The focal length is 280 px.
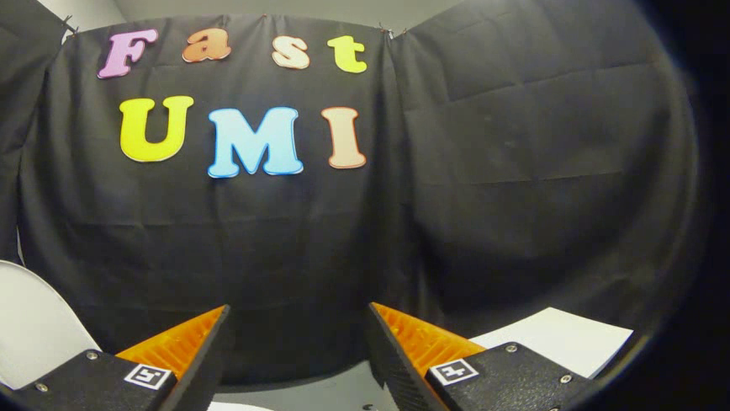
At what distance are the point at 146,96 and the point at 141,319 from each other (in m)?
1.080

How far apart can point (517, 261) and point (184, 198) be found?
1.177 m

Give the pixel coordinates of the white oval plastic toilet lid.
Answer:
(14, 325)

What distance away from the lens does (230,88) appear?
0.985 meters

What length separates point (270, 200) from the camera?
0.990 meters

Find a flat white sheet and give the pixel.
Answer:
[565,338]

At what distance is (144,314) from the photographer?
0.711 metres

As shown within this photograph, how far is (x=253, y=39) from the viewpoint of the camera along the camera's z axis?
1.054 m

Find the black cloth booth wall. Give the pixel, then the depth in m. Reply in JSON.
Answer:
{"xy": [279, 249], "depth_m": 0.984}

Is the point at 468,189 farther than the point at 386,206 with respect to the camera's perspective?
No

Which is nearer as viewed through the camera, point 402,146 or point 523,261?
point 523,261

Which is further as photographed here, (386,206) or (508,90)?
(386,206)

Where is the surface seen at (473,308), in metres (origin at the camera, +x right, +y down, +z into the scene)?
(0.432, 0.443, 0.932)

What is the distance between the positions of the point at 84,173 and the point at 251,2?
1427 mm

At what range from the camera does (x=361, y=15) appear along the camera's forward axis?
1349 mm

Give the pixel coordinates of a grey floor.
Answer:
[346,400]

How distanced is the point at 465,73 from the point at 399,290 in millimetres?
1096

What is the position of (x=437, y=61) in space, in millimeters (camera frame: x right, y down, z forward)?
(376, -736, 1085)

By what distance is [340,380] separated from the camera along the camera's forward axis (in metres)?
1.046

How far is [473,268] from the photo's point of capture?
914 mm

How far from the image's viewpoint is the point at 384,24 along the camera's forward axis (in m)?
1.398
